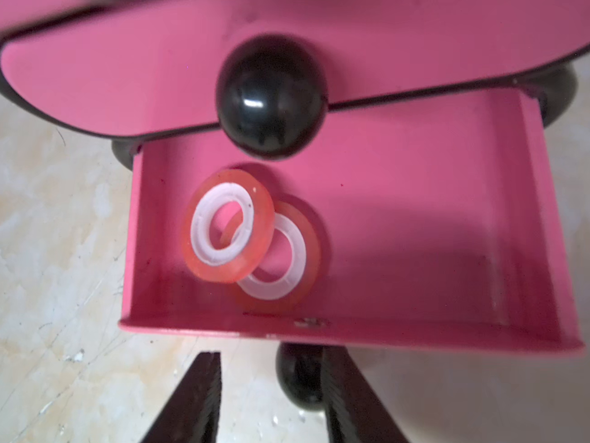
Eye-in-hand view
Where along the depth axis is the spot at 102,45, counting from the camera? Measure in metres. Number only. 0.077
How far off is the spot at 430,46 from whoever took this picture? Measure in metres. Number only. 0.086
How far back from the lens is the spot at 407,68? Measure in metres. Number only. 0.094
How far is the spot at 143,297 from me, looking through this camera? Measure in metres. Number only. 0.142
